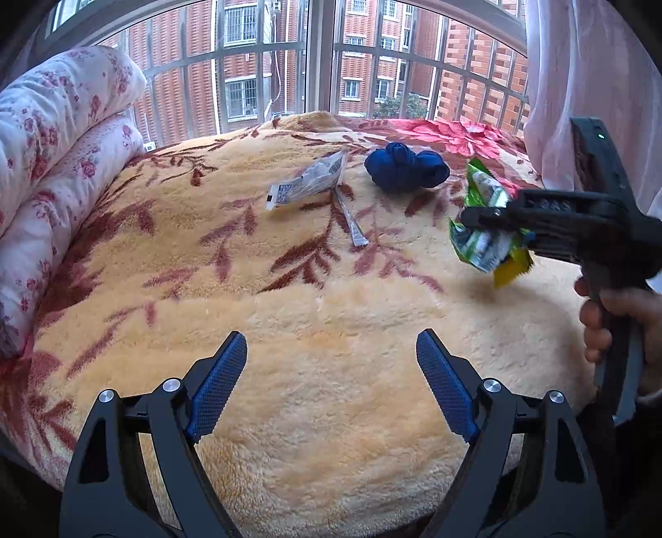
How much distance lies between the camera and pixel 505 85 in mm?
599

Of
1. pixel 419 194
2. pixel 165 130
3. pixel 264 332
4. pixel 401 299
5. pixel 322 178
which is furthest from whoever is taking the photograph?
pixel 165 130

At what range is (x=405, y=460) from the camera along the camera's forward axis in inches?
4.13

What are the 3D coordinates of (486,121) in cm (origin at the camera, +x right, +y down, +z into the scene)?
(57.9, -55.9, 71.0)

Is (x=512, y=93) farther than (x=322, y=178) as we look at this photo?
Yes

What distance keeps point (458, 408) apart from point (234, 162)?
1.427 ft

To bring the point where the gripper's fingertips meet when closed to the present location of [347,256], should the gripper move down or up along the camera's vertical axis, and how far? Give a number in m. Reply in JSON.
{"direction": "up", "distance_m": 0.047}

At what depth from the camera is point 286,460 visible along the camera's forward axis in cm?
10.5

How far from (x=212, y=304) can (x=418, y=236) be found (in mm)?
227

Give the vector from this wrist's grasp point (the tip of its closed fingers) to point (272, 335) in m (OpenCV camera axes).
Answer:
(-0.039, 0.008, 0.028)

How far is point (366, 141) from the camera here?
47.8 centimetres

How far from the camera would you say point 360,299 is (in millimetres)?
184

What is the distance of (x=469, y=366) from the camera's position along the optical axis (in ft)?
0.267

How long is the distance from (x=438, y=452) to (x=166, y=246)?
0.299 m

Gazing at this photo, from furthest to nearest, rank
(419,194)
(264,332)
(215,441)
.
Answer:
(419,194)
(264,332)
(215,441)

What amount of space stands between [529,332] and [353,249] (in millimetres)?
184

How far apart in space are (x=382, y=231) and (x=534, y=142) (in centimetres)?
58.7

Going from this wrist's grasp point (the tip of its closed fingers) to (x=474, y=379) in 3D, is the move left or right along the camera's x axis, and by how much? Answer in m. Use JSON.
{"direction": "right", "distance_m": 0.051}

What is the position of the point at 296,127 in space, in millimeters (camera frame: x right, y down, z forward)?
(-81, -312, 496)

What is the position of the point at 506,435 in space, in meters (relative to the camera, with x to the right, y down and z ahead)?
(0.047, 0.045, 0.046)

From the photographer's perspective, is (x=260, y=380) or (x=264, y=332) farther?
(x=264, y=332)

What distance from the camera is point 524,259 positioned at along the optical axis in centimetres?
15.7

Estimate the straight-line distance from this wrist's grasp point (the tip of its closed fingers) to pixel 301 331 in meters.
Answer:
0.038

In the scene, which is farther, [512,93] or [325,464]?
[512,93]

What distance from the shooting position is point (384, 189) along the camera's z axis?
12.61 inches

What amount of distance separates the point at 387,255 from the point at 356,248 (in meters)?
0.031

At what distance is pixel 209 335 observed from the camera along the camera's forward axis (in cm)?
15.3
